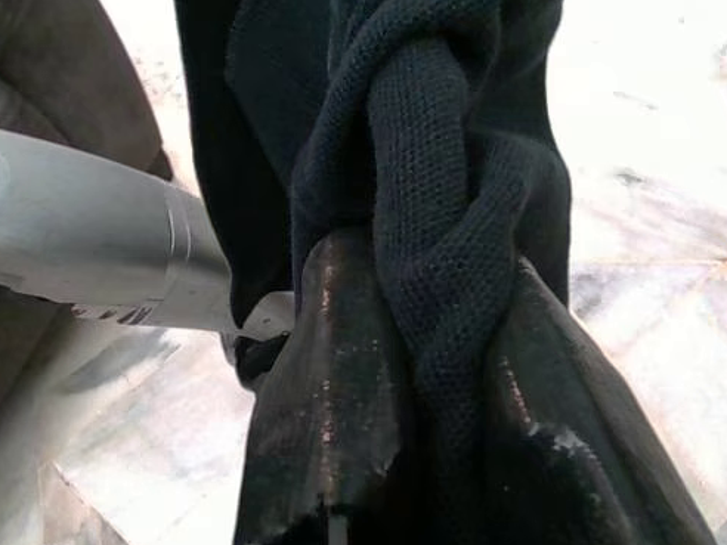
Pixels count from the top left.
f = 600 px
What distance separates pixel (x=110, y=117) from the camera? 92.8 centimetres
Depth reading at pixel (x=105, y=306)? 32.7 centimetres
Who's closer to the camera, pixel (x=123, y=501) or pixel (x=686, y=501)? pixel (x=686, y=501)
